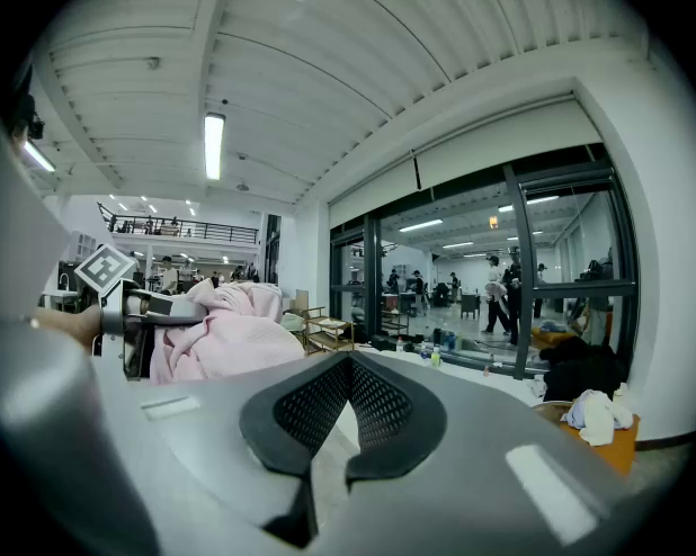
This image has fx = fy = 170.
how far is point (366,328) from point (347,115) in real life
=> Approximately 250 centimetres.
how far is point (260,206) from point (322,233) in real life
=> Approximately 162 centimetres.
how far is point (353,171) from point (438,159) in real life
=> Approximately 109 centimetres.
Tell me the distance from the viewpoint to point (340,277).
=> Approximately 292 centimetres.
Tell me how far into the scene point (347,115) sits, measured from the camera.
=> Approximately 137 centimetres.
